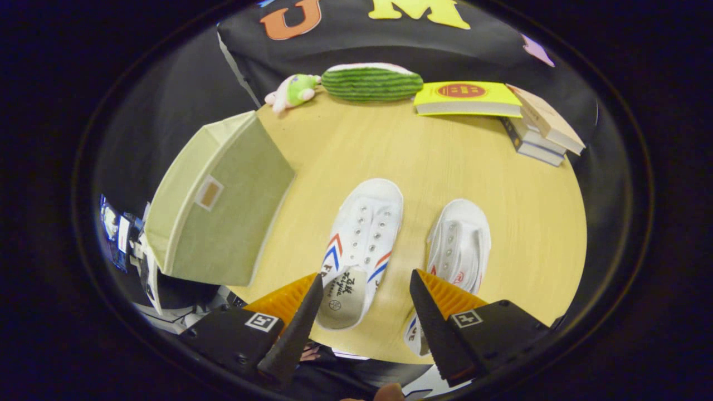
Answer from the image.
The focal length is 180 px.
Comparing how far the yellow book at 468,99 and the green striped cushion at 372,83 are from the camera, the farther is the green striped cushion.
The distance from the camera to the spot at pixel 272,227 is 12 inches.
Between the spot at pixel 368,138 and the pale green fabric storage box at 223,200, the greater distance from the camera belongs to the spot at pixel 368,138.
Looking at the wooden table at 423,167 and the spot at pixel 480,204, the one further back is the wooden table at 423,167.
